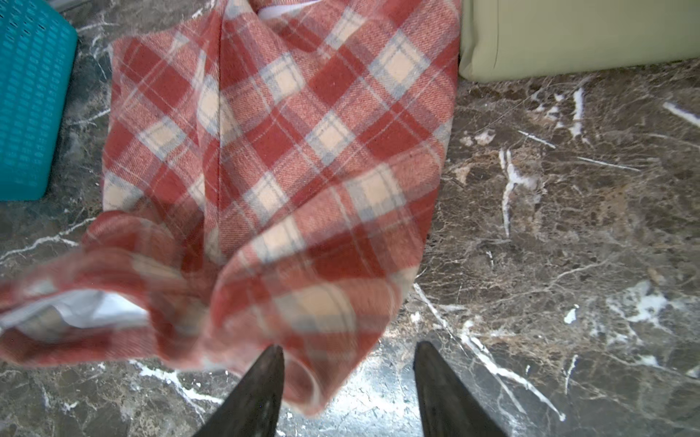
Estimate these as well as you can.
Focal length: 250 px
To center the plaid cloth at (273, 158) on the tool axis, the gripper moves 7.7 centimetres to the left and 2.3 centimetres up.
The distance between the lens and the plaid cloth is 25.8 centimetres.
